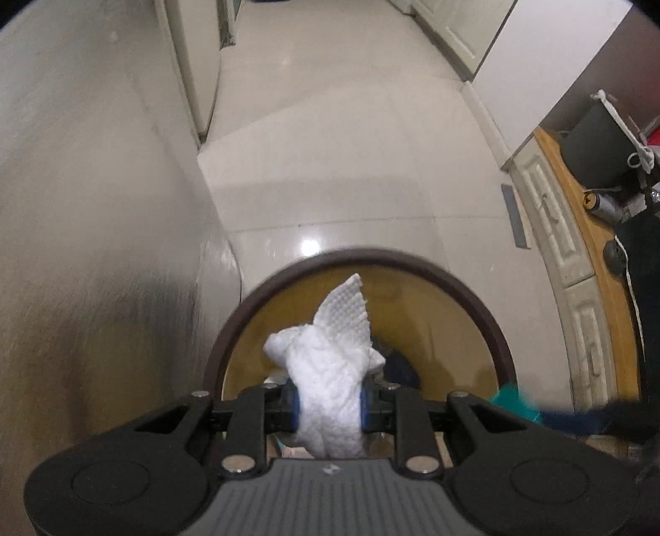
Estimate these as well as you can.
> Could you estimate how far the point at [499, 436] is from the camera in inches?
Around 2.4 inches
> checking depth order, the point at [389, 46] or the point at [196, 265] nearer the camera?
The point at [196, 265]
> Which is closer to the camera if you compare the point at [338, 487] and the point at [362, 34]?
The point at [338, 487]
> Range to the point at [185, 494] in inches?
Around 1.7 inches
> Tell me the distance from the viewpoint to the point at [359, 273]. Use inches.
Around 10.2 inches
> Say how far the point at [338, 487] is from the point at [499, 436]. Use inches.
Around 1.7 inches
